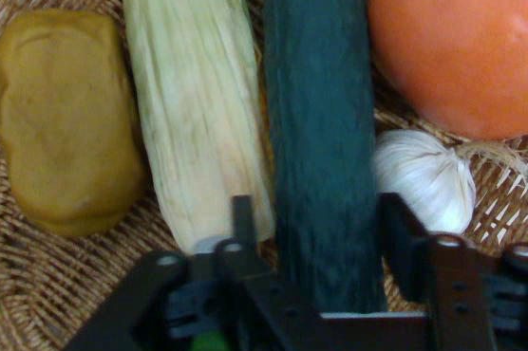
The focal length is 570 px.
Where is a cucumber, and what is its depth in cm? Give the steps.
Position in the image: (319, 102)
Opposite edges: (269, 125), (374, 118)
Apparent size = sqrt((374 - 269)^2 + (125 - 118)^2) = 105 px
True size ≈ 3.6 cm
Depth = focal length * true size / apparent size = 570 * 3.6 / 105 = 19.5 cm
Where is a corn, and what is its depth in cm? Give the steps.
Position in the image: (191, 93)
Opposite edges: (137, 95), (258, 75)
Apparent size = sqrt((258 - 137)^2 + (95 - 75)^2) = 123 px
True size ≈ 4.7 cm
Depth = focal length * true size / apparent size = 570 * 4.7 / 123 = 21.8 cm
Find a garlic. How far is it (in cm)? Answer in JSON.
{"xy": [424, 178], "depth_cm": 21.2}
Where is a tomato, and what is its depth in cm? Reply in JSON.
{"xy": [452, 27], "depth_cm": 18.9}
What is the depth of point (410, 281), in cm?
16.1
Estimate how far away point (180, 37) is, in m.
0.216
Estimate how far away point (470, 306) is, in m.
0.112
